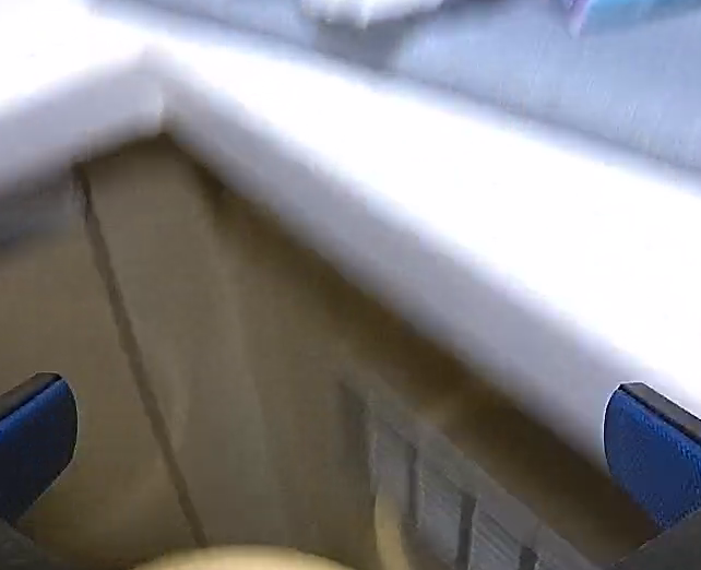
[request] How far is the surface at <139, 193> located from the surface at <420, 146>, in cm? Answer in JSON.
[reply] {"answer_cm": 19.7}
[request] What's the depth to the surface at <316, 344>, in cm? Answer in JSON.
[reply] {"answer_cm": 41.1}
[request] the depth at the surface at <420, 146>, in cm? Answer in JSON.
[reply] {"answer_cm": 27.0}
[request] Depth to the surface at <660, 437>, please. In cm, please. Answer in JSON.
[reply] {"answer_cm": 11.3}
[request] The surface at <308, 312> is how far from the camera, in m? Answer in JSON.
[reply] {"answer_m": 0.401}
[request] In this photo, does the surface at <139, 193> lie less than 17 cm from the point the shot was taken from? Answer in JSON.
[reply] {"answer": false}
